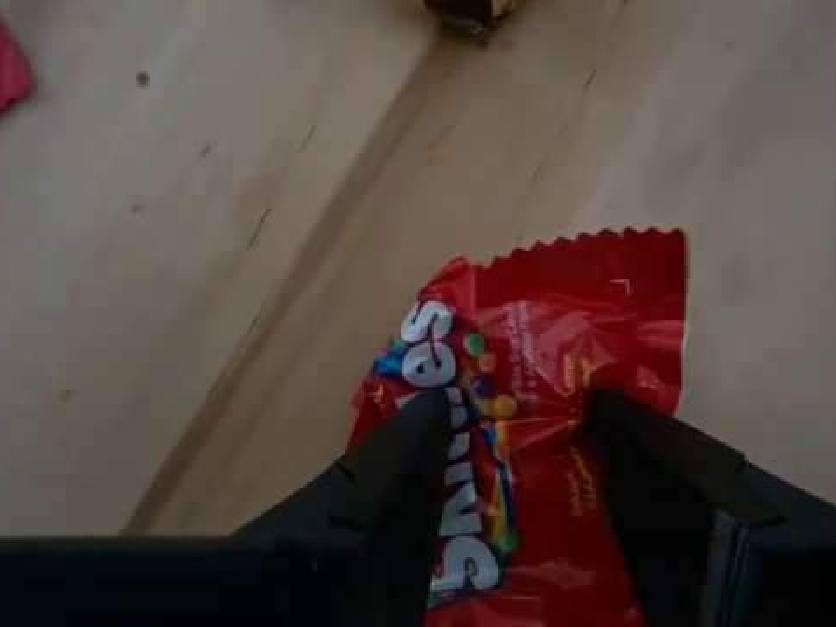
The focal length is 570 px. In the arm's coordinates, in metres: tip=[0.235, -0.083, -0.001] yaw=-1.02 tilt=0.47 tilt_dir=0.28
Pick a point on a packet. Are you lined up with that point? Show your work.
Packet: pixel (535, 410)
Spot straight below the gripper: (512, 416)
Gap right in the picture ~ 0.001 m
Gap up in the picture ~ 0.002 m
Picture right, in the arm's axes = (cos(yaw), sin(yaw)) = (cos(-1.02), sin(-1.02)) = (0.523, -0.852)
Picture up, in the arm's axes = (-sin(yaw), cos(yaw)) = (0.852, 0.523)
Move = gap right * picture right + gap up * picture up = 0.001 * (0.523, -0.852) + 0.002 * (0.852, 0.523) = (0.002, 0.000) m
Target = tip + move = (0.235, -0.083) + (0.002, 0.000) = (0.237, -0.083) m
Distance to move = sqrt(0.002**2 + 0.000**2) = 0.002 m
Lined up (within 0.02 m)? 0.002 < 0.02, so yes
